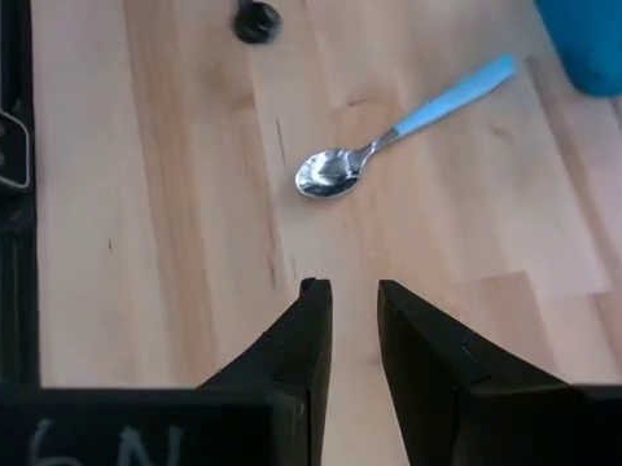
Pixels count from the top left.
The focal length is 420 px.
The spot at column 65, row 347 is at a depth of 235 mm.
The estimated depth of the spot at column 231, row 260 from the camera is 243 mm.
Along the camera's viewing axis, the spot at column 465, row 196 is 247 mm out.
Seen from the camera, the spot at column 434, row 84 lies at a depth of 266 mm.
